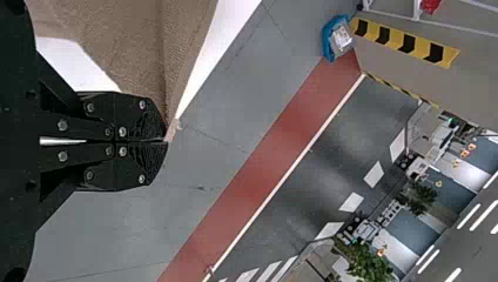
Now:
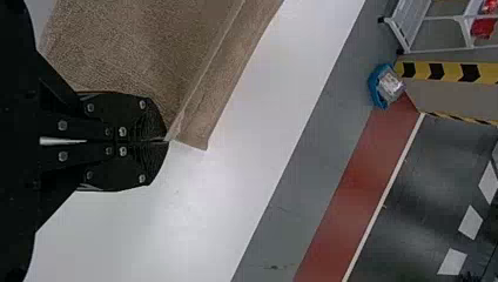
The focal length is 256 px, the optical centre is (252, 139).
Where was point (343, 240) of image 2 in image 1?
[267, 174]
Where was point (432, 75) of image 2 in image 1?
[379, 39]
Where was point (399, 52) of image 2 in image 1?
[359, 7]
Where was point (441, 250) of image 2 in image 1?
[346, 192]
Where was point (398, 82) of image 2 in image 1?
[349, 38]
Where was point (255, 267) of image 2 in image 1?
[182, 186]
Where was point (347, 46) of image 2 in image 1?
out of view
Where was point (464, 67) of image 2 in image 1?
[405, 38]
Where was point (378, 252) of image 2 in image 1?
[296, 187]
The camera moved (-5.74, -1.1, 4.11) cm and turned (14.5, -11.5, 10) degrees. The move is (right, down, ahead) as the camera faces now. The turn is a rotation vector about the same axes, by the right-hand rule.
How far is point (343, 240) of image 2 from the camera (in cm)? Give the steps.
Same point in image 1: (267, 174)
Lens distortion: small
Without the rotation = (267, 174) rotated by (-14.5, 11.5, -10) degrees = (336, 238)
Shift in x = 336 − 343 = -7 px, too small to triangulate
Estimated depth ≈ 230.8 cm
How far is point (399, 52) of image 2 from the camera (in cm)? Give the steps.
Same point in image 1: (359, 7)
Lens distortion: small
Without the rotation = (359, 7) rotated by (-14.5, 11.5, -10) degrees = (390, 52)
Shift in x = 390 − 399 = -9 px, too small to triangulate
Estimated depth ≈ 200.7 cm
